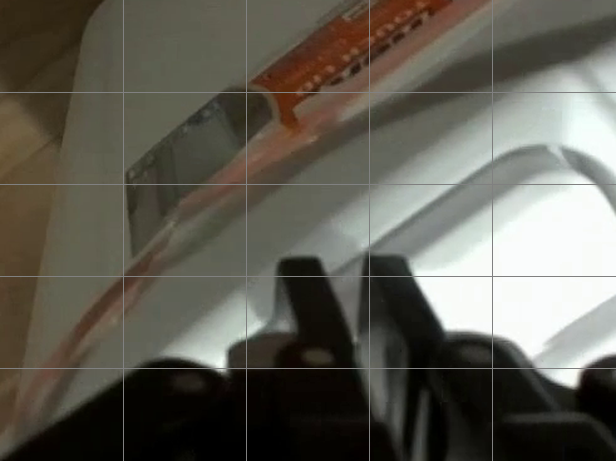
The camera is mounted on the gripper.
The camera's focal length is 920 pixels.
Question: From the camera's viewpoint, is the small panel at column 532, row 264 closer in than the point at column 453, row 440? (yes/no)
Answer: No

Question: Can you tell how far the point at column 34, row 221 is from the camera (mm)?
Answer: Approximately 736 mm

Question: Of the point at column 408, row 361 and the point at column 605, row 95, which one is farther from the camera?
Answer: The point at column 605, row 95

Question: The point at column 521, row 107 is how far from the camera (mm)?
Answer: Approximately 175 mm

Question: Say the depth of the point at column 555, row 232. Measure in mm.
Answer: Approximately 176 mm

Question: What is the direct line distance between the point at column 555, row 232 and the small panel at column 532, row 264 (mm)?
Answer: Approximately 7 mm

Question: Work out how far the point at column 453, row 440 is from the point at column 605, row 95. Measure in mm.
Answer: Approximately 80 mm

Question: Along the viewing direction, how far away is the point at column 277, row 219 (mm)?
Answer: Approximately 183 mm

